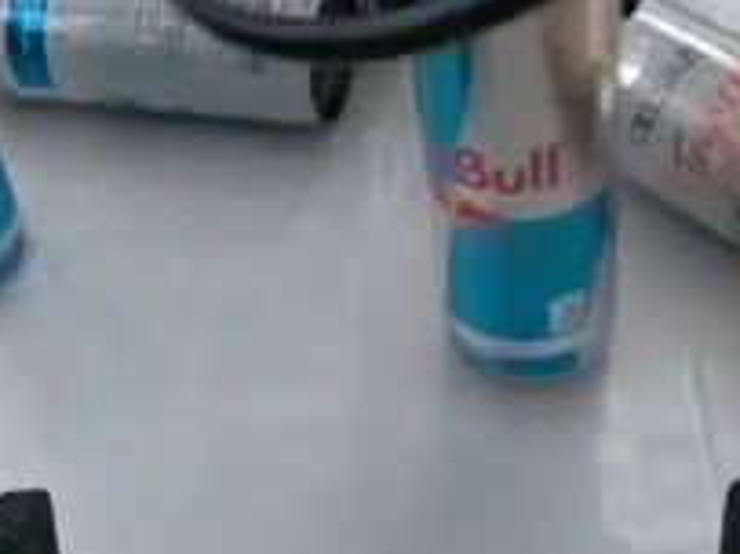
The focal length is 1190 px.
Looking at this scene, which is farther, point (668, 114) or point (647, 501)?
point (668, 114)

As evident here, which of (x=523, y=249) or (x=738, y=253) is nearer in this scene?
(x=523, y=249)

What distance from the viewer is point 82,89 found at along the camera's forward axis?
1.479ft

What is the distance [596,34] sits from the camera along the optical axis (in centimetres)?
28.4

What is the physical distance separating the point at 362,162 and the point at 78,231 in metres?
0.11

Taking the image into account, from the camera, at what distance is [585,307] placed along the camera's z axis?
1.127 feet

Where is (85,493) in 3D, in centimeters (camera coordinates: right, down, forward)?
(-8.7, 6.6, 35.1)

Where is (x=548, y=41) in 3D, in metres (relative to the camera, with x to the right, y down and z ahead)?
(0.040, -0.054, 0.279)

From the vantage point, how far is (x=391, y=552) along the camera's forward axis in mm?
331

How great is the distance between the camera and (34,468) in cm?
35.9

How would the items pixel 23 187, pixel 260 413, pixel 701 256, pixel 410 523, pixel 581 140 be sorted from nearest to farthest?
pixel 581 140, pixel 410 523, pixel 260 413, pixel 701 256, pixel 23 187

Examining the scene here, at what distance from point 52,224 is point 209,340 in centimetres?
9.0

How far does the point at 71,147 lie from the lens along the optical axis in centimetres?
46.7

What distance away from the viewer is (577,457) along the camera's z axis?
13.73 inches

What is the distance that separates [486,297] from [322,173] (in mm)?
127

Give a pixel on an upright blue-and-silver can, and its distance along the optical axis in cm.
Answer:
(519, 198), 31.0 cm

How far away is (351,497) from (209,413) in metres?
0.06

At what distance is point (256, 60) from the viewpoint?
42.5cm
